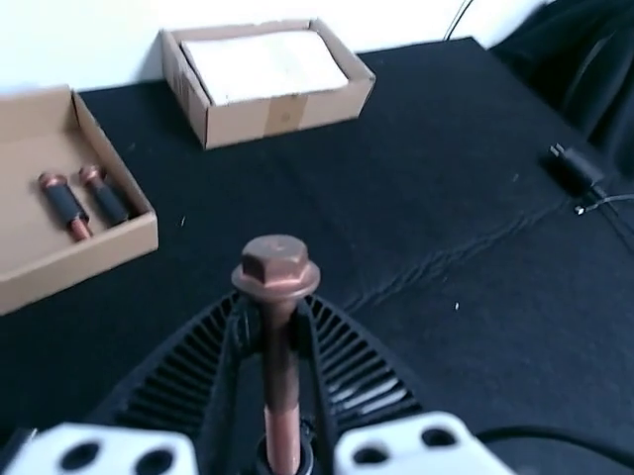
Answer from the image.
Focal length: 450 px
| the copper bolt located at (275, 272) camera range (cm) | 10.6 |
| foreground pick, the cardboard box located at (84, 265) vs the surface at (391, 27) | cardboard box located at (84, 265) |
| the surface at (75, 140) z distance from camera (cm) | 32.5 |
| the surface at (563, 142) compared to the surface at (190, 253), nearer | surface at (190, 253) |
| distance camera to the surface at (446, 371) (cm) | 31.5 |
